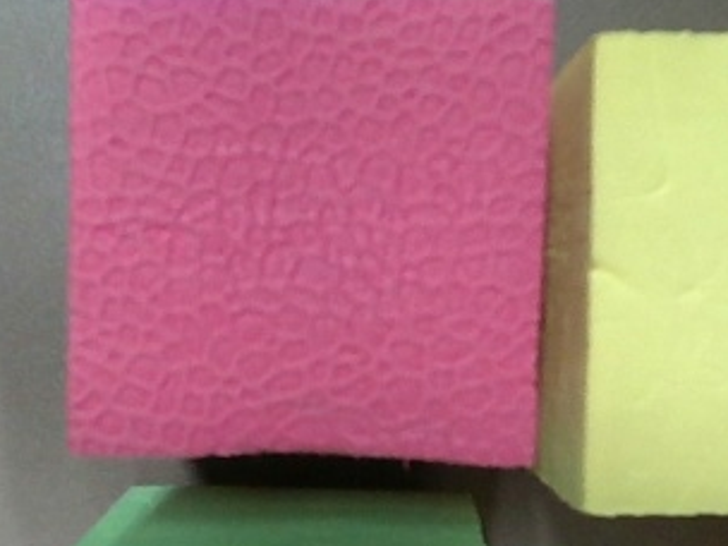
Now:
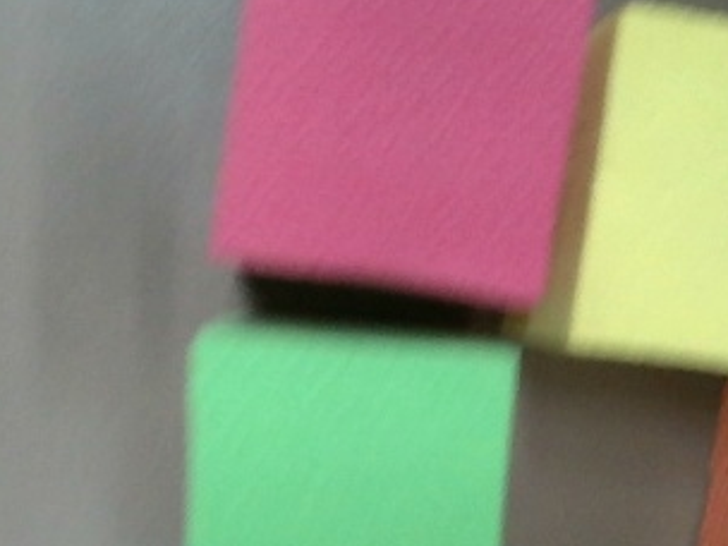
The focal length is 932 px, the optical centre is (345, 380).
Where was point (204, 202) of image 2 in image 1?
hidden
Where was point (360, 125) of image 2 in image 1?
[247, 256]
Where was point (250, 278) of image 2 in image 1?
hidden
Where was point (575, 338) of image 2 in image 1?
[594, 500]
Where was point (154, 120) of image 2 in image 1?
[42, 253]
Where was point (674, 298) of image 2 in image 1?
[725, 433]
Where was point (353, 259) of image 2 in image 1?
[263, 439]
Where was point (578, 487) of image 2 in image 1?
out of view
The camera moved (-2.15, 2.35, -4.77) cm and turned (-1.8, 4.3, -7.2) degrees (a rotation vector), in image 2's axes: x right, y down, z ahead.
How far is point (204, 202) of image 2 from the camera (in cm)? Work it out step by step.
Match in image 1: hidden, so can't triangulate
Depth ≈ 22.0 cm
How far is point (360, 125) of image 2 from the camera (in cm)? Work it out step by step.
Match in image 1: (247, 256)
Lens distortion: small
Corrected for the turn = (247, 256) rotated by (1.8, -4.3, 7.2) degrees = (194, 209)
Parallax in x = 194 − 360 = -166 px
Pixels from centre = 194 − 345 = -151 px
Depth = (focal length × move right − pixels from centre × move ahead) / parallax = (932 × (-2.15) − (-151) × (-4.77)) / (-166) = (-2003.8 − 720.27) / (-166) = -2724.07 / (-166) = 16.4 cm
